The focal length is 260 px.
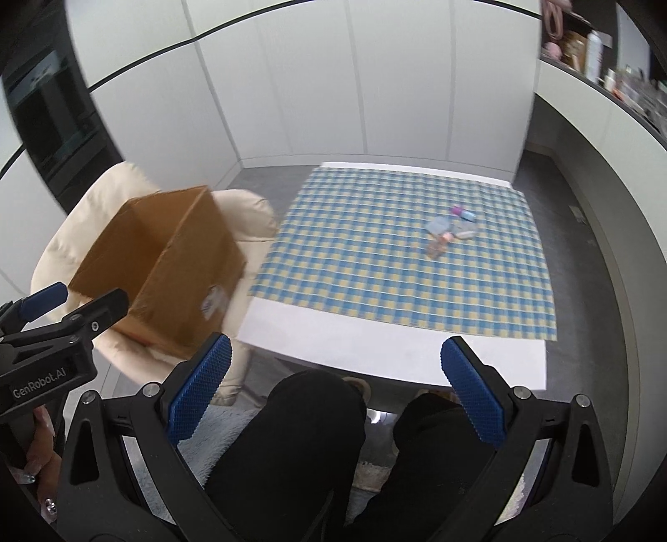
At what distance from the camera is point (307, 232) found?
55.3cm

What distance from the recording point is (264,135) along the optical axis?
144.9 centimetres

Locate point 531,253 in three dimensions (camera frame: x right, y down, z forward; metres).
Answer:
(0.420, -0.021, 0.431)

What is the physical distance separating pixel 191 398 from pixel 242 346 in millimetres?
445

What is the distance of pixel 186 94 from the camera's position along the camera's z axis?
103.3 cm

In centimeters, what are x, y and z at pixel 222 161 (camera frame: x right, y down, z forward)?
(-73.8, -66.8, 148.8)

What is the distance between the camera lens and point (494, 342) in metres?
0.349

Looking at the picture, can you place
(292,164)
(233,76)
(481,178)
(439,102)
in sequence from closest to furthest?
(481,178)
(439,102)
(233,76)
(292,164)

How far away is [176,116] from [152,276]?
4.041ft

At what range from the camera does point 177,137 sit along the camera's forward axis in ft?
3.551

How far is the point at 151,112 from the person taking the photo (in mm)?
863

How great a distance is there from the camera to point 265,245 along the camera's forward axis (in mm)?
617

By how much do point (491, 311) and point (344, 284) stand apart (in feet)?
0.888

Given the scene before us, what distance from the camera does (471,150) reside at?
1174mm

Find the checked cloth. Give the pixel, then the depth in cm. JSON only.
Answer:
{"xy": [375, 259], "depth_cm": 48.5}

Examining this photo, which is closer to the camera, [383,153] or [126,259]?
[126,259]

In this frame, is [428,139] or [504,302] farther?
[428,139]

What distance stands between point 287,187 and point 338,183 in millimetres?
891
